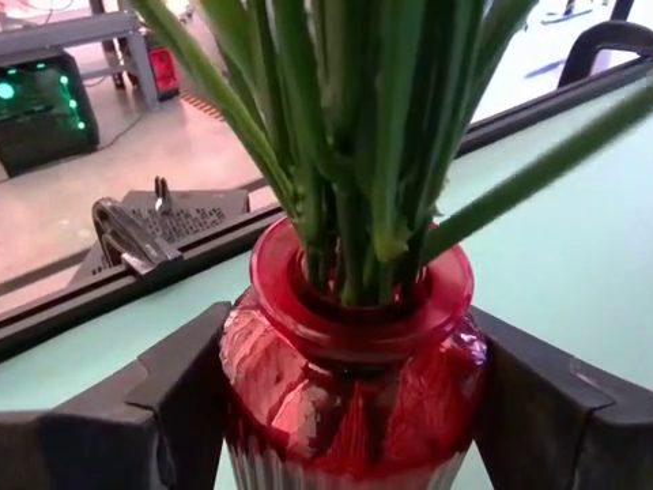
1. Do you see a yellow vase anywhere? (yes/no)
no
